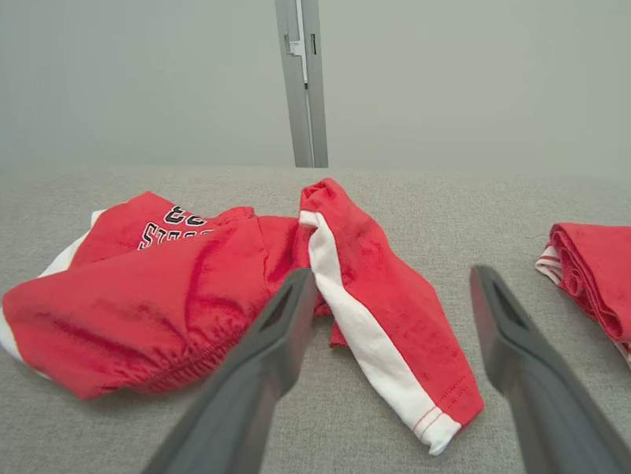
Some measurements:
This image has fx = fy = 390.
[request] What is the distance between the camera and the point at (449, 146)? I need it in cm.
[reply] 80.1 centimeters
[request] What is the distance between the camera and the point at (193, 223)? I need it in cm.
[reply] 33.2 centimeters
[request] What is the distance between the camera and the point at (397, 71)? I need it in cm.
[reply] 74.9 centimeters
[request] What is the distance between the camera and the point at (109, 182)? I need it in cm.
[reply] 51.0 centimeters
